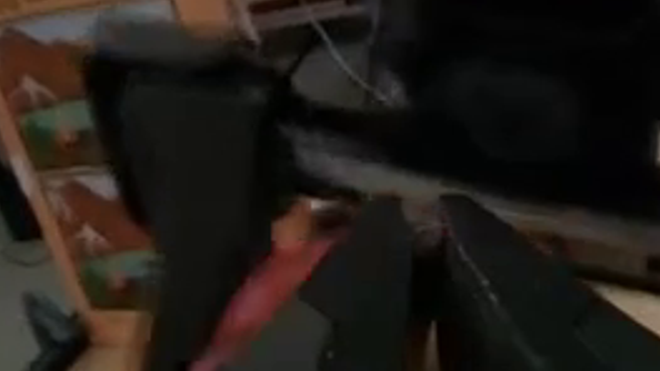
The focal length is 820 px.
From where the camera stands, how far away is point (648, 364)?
6.4 centimetres

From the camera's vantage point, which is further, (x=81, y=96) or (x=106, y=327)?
(x=106, y=327)

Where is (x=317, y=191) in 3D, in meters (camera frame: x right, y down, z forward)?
(-0.003, 0.001, 0.176)

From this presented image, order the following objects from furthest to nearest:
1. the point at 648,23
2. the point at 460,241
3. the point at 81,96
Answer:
the point at 81,96 → the point at 648,23 → the point at 460,241

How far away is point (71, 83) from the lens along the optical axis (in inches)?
20.95

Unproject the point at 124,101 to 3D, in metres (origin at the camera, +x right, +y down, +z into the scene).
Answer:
(-0.043, -0.018, 0.169)

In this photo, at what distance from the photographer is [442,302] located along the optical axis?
0.096 meters

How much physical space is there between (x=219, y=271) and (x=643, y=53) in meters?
0.088

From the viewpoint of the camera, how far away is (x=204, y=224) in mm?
148

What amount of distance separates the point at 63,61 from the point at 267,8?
7.150 ft

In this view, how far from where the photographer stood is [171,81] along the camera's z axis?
161 millimetres

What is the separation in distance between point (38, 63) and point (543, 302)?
1.682ft

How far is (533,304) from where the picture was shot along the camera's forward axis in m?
0.074

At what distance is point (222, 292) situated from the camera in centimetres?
14.1

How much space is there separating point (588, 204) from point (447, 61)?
40 millimetres

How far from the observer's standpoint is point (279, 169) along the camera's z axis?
0.164 m

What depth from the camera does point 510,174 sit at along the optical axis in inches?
6.45

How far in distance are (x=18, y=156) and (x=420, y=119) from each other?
1.600ft

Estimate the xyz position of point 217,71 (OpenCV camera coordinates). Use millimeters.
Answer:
(-22, -23, 160)

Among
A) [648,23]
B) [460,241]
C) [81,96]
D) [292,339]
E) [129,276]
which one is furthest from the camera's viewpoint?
[129,276]

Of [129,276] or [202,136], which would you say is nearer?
[202,136]

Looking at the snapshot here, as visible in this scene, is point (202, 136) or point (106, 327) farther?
point (106, 327)
